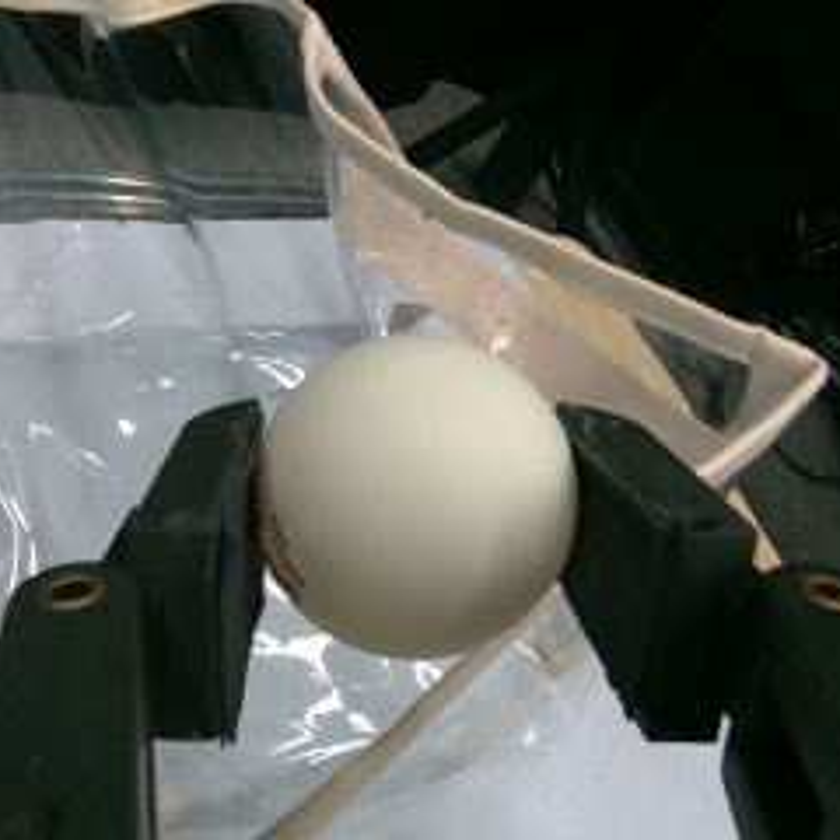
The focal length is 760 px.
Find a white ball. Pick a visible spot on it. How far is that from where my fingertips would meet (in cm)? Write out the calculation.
Where the fingertips would meet: pixel (405, 463), depth ≈ 11.2 cm
White ball: pixel (418, 495), depth ≈ 8.2 cm
Ahead = object depth − fingertip depth = 8.2 − 11.2 = -3.0 cm
Right of the fingertips ≈ -0.1 cm
Down from the fingertips ≈ 0.2 cm
Straight-line distance = √(ahead² + right² + down²) = √((-3.0)² + (-0.1)² + 0.2²) = 3.0 cm
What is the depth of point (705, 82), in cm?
127.2
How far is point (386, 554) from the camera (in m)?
0.082
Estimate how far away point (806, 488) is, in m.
1.443
